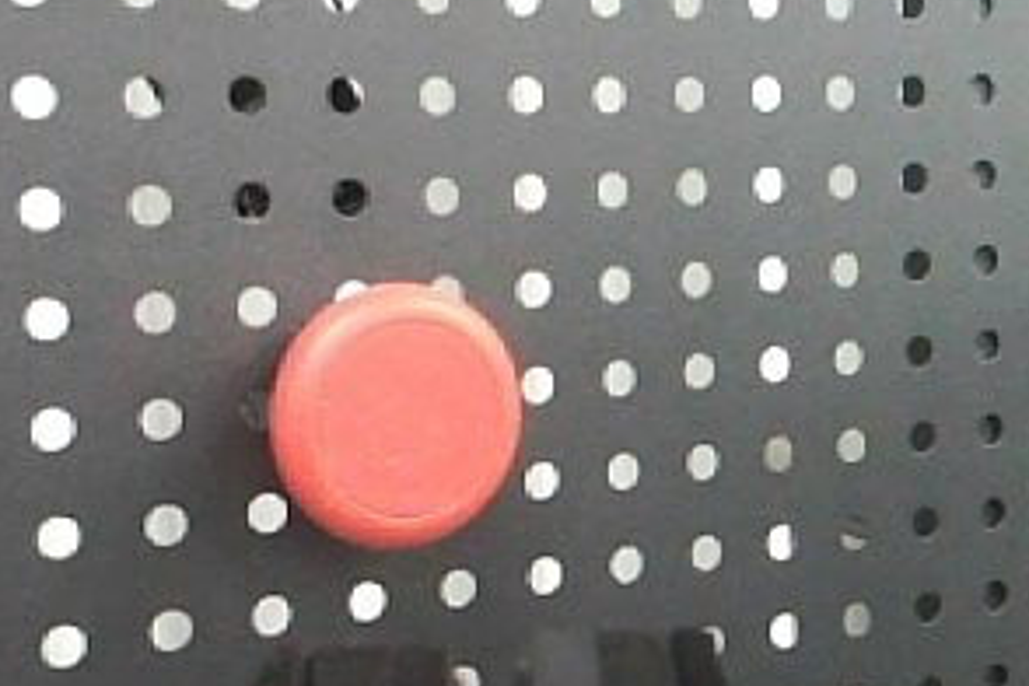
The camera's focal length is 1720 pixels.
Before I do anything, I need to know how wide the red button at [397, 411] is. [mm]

~38 millimetres

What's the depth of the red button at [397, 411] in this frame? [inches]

~10 inches

